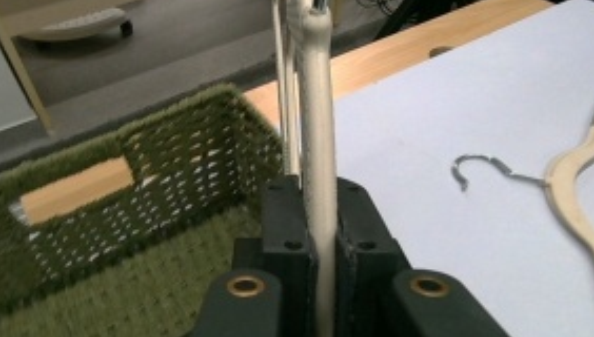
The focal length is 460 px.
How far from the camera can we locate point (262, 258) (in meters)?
0.078

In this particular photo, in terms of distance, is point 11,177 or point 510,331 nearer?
point 11,177

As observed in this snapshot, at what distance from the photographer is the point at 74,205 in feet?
1.359

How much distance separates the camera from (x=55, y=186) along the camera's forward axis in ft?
1.414

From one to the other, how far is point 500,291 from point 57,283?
0.343 metres

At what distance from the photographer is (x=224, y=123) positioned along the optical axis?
1.161 ft

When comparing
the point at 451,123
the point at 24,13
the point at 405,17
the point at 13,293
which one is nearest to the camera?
the point at 13,293

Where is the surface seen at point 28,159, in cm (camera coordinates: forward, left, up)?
(130.6, 80.3, 2.9)

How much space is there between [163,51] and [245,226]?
1.517m

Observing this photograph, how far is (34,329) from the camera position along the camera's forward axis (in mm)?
317

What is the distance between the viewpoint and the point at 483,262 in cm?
37.7

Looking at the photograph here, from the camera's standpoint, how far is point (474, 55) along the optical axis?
59.7 centimetres

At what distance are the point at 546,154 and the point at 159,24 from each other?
69.14 inches

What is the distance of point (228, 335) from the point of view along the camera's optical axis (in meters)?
0.059

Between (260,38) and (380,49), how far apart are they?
4.070 feet

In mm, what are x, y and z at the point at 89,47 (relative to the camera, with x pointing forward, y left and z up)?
(1766, 823, 480)

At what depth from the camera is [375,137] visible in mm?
483

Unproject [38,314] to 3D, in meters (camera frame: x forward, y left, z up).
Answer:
(0.325, 0.195, -0.111)

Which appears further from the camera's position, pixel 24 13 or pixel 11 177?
pixel 24 13

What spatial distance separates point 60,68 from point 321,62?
1.848 metres

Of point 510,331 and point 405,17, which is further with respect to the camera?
point 405,17

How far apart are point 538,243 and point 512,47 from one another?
320 millimetres

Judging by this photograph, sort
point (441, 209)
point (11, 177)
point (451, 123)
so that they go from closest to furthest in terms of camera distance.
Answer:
point (11, 177), point (441, 209), point (451, 123)
